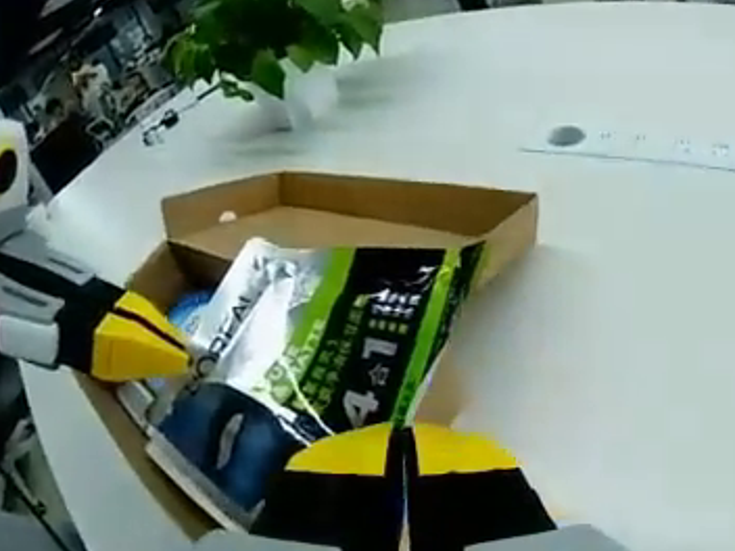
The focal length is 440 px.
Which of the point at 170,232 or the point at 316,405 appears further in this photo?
the point at 170,232

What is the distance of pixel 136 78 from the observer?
16.414 ft

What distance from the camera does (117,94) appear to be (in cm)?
490.5

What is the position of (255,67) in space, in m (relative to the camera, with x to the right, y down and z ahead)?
(-0.160, -0.284, 0.551)

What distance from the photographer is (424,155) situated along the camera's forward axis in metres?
0.499

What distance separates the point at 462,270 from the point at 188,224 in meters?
0.337

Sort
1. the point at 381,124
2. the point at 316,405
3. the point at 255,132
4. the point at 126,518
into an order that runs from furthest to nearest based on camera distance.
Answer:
the point at 255,132
the point at 381,124
the point at 126,518
the point at 316,405

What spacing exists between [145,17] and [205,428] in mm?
6713

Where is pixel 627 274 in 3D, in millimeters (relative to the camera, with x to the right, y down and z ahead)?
(188, 3, 281)

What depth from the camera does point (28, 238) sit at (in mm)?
198

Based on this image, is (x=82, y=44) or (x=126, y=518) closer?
(x=126, y=518)

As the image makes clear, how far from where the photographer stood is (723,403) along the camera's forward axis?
0.616 ft

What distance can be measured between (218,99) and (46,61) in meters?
5.768

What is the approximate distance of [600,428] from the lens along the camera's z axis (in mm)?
218

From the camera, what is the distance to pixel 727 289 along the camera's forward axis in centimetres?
23.2

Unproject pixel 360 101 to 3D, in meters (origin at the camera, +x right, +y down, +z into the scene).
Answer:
(-0.015, -0.294, 0.706)

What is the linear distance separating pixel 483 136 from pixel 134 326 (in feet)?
1.389

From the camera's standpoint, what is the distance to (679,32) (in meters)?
0.501

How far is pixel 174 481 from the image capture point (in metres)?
0.228

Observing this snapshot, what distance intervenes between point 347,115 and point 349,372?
598 mm

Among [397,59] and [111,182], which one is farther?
[111,182]

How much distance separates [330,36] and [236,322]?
542 millimetres

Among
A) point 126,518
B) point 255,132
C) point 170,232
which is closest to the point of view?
point 126,518
